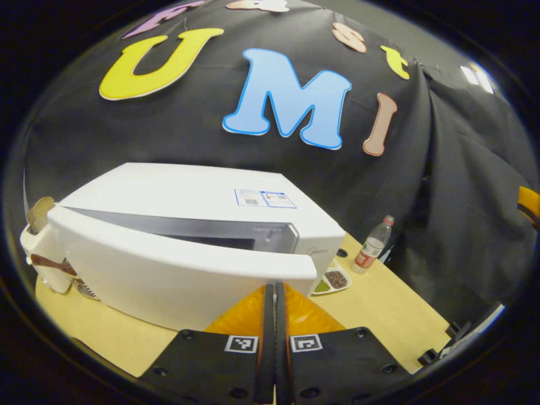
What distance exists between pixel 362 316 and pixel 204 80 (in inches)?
33.81

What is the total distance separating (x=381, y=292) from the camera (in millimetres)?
420

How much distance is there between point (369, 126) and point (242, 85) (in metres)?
0.497

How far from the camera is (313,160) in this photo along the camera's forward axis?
59.4 cm

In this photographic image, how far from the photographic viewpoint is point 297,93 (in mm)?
455

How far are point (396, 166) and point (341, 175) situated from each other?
1.155 ft

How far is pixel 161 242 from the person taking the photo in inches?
5.05

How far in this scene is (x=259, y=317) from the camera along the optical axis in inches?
3.49

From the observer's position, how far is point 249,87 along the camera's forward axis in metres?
0.423

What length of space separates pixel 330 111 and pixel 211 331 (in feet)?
2.142

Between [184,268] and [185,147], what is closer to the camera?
[184,268]

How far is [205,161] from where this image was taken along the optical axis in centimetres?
51.8

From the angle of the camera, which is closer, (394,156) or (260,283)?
(260,283)

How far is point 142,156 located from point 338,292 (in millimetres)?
737

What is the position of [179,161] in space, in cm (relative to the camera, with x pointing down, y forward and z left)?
(-14.3, 49.3, 27.9)

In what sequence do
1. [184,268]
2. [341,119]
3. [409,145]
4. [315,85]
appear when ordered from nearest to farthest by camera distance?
[184,268] < [315,85] < [341,119] < [409,145]

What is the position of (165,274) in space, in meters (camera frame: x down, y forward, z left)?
(0.066, 0.118, 0.085)

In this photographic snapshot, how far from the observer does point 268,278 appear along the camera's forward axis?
0.431 ft

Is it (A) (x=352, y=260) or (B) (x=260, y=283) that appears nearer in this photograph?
(B) (x=260, y=283)

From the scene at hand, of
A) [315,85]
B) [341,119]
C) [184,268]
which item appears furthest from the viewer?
[341,119]

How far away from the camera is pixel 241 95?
1.414 feet

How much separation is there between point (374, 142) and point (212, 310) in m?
0.785

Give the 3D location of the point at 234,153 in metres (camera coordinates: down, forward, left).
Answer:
(-0.169, 0.526, 0.110)
